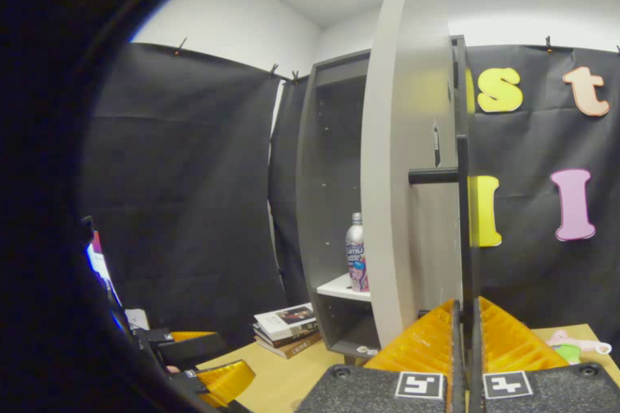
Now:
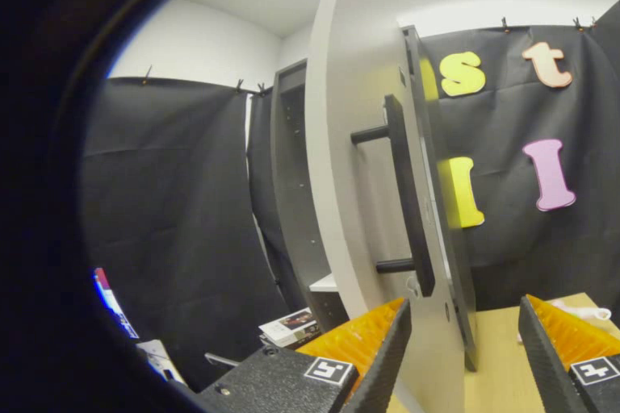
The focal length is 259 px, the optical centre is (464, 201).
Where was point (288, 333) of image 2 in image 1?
[284, 327]
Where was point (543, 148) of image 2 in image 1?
[571, 177]
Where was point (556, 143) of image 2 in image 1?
[585, 175]
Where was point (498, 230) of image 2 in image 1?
[514, 253]
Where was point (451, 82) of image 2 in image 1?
[488, 98]
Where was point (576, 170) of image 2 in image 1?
[599, 203]
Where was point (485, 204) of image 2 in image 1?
[505, 226]
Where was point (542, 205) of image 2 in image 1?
[561, 235]
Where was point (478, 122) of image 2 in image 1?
[509, 142]
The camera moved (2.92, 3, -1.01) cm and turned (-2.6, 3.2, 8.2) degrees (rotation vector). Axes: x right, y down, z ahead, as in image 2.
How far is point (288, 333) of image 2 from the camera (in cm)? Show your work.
Match in image 1: (284, 327)
Lens distortion: too large to triangulate
Depth ≈ 58.8 cm
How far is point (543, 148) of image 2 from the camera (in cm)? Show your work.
Match in image 1: (571, 177)
Lens distortion: too large to triangulate
Depth ≈ 97.8 cm
